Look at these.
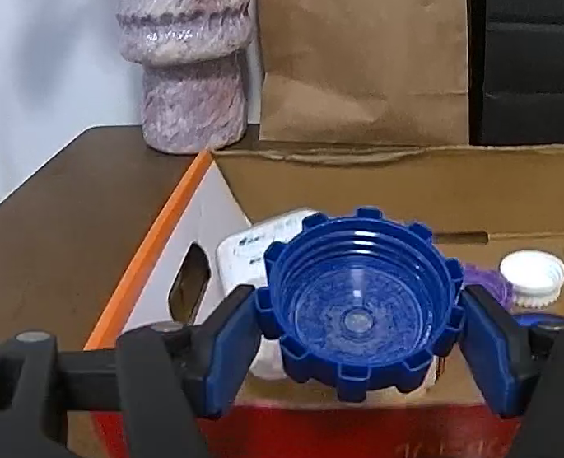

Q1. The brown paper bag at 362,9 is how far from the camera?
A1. 21.7 inches

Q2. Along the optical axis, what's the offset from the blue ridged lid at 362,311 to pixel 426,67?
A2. 15.6 inches

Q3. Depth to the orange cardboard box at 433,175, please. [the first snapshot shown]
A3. 16.0 inches

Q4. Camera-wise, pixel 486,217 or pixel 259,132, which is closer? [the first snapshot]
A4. pixel 486,217

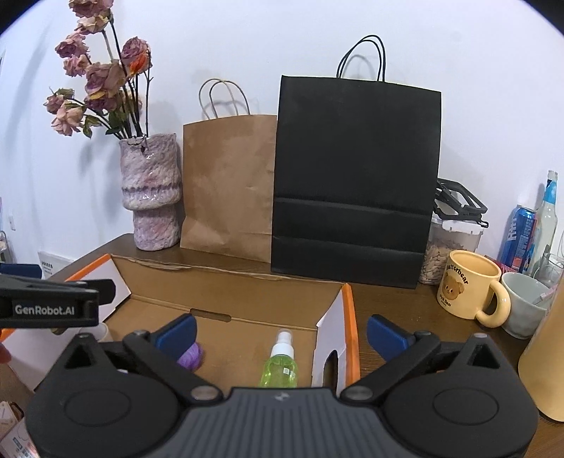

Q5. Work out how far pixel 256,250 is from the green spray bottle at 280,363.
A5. 11.3 inches

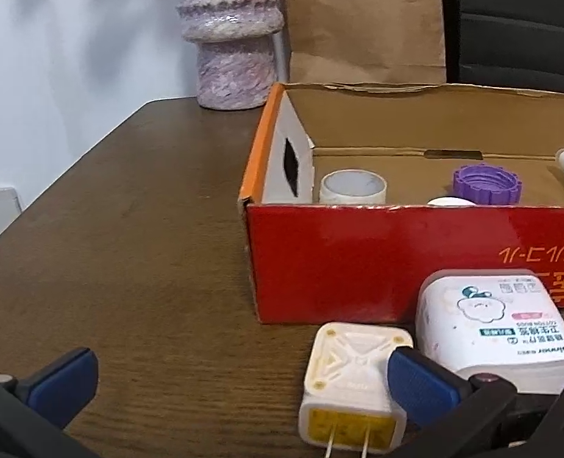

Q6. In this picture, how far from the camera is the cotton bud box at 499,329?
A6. 6.3 inches

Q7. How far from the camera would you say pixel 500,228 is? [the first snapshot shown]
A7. 16.5 inches

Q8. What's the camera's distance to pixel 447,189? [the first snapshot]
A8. 16.1 inches

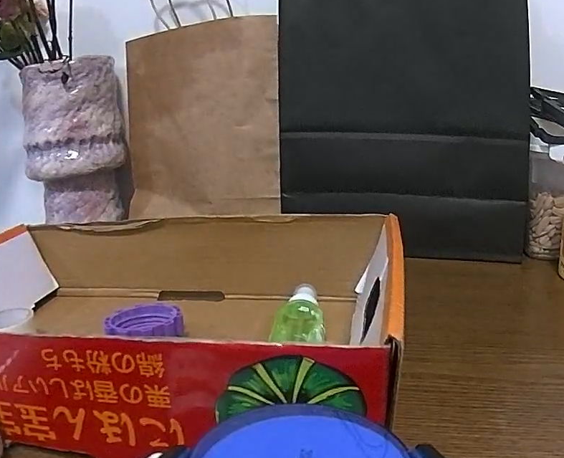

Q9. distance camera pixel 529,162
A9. 19.8 inches

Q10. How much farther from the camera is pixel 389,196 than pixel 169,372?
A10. 13.3 inches

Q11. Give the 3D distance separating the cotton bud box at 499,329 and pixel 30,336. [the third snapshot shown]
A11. 9.6 inches

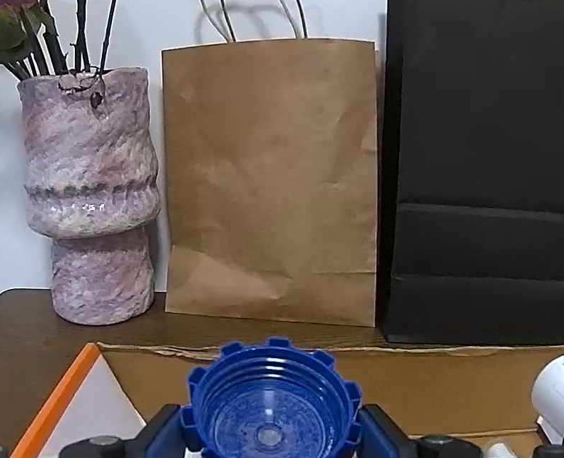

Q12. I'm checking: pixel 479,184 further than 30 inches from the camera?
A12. no

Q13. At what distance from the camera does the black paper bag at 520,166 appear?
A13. 17.1 inches

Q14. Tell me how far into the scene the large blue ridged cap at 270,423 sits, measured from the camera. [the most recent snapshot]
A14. 6.0 inches

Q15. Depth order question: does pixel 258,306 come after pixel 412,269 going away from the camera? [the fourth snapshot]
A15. no

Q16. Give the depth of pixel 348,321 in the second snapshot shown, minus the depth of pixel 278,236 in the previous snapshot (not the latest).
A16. -7.9 inches

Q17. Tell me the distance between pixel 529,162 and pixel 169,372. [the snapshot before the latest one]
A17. 17.4 inches

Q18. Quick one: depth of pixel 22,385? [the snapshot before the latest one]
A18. 8.6 inches

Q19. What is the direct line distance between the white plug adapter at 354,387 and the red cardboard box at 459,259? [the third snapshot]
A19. 3.3 inches

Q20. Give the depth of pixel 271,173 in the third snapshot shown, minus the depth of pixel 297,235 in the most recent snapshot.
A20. -10.1 inches

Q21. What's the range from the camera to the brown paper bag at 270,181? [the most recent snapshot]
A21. 19.6 inches

